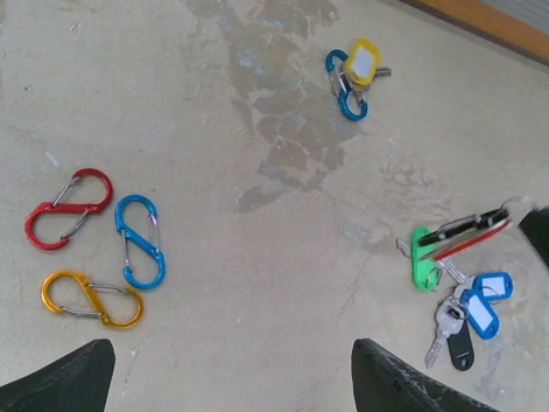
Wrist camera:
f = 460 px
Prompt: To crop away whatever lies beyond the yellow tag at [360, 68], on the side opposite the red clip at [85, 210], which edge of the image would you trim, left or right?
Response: right

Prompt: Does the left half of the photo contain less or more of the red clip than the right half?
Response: more

